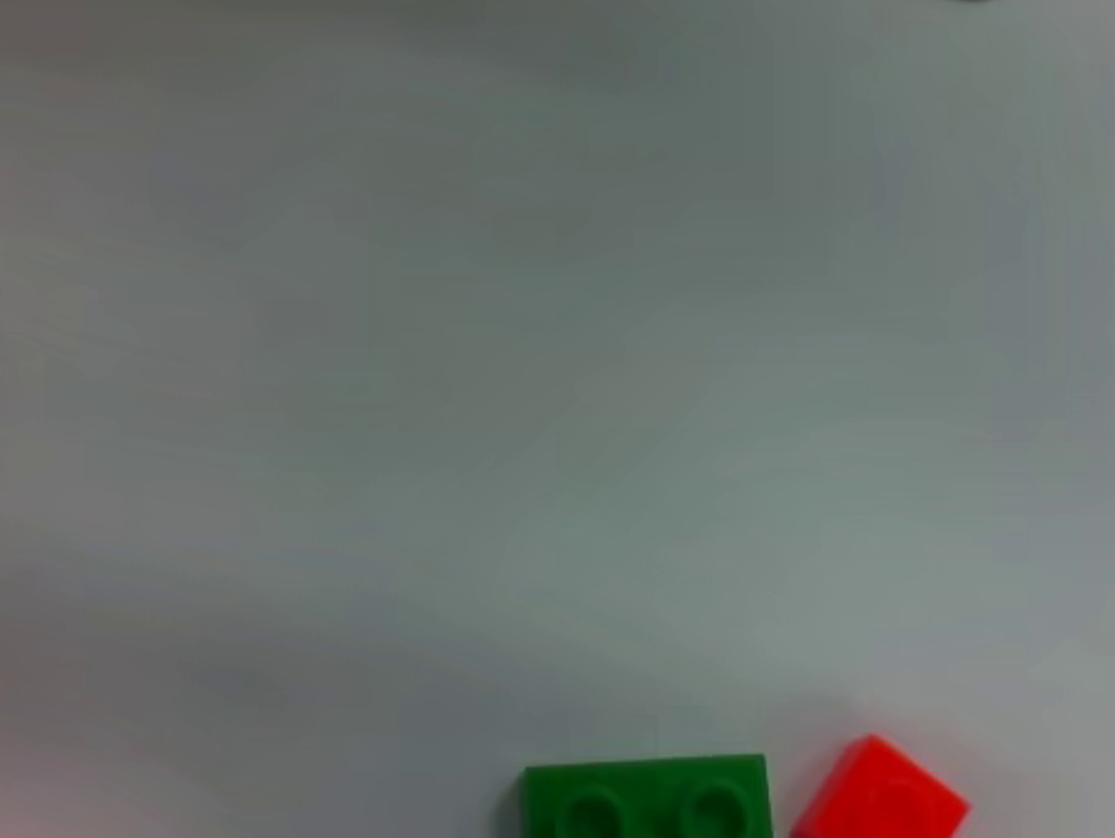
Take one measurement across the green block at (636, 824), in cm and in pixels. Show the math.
Real span ~ 3.1 cm
Endpoints: (523, 832), (770, 816)
Span in pixels = sqrt((770 - 523)**2 + (832 - 816)**2) = 248 px
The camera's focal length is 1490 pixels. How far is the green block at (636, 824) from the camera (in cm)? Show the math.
Depth = focal length * real span / span in pixels = 1490 * 3.1 / 248 = 18.6 cm
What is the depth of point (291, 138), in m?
0.216
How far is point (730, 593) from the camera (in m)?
0.205
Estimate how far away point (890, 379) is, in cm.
21.4
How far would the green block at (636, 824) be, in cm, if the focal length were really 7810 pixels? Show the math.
Depth = focal length * real span / span in pixels = 7810 * 3.1 / 248 = 97.6 cm
